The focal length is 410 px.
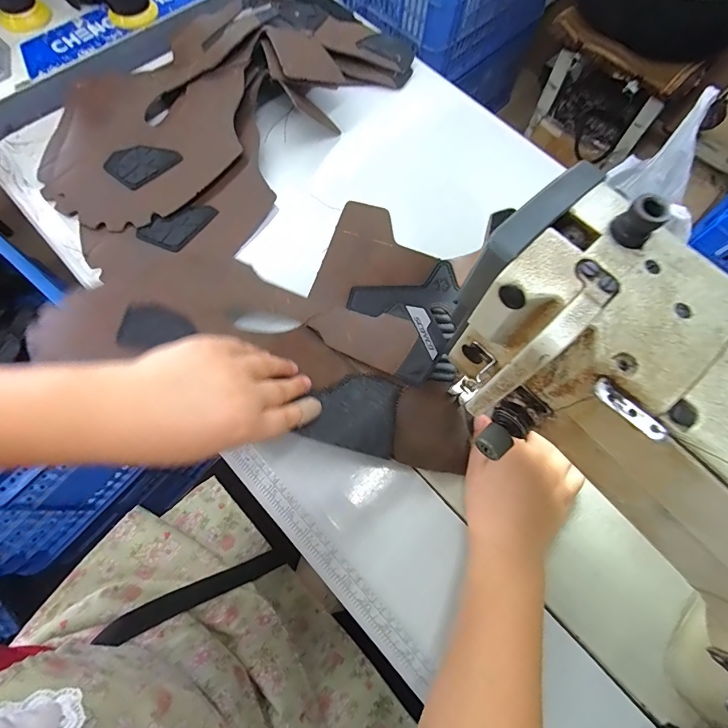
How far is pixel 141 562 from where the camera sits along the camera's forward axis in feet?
1.507

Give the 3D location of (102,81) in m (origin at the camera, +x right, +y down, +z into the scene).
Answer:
(-0.319, -0.344, 0.495)

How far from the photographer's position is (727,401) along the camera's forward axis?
0.164 meters

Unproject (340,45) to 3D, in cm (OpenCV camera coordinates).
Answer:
(-2.9, -39.9, 50.8)

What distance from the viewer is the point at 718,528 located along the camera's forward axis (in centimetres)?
18.0

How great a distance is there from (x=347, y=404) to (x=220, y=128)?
343 millimetres

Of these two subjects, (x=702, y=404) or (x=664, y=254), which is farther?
(x=664, y=254)

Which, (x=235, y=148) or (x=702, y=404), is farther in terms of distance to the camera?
(x=235, y=148)

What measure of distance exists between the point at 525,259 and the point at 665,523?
0.167 meters

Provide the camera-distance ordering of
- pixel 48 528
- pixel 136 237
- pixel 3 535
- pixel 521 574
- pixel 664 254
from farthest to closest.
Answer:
pixel 48 528, pixel 3 535, pixel 136 237, pixel 521 574, pixel 664 254

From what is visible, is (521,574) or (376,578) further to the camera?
(376,578)

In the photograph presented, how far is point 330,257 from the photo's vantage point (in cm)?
40.4

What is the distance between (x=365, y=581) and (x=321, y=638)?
0.695 ft

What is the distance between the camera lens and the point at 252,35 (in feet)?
1.546

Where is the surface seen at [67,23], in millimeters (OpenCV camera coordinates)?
(-377, -433, 515)

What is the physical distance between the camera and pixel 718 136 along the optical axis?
1304mm

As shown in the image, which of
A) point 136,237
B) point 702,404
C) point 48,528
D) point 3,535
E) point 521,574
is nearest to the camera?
point 702,404

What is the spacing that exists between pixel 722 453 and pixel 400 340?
25.1 centimetres

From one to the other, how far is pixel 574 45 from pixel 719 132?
690 millimetres

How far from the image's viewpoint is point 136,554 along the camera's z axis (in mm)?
459

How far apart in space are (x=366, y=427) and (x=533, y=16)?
4.877 ft

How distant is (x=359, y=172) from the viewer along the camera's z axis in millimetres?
515

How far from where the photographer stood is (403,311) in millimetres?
380
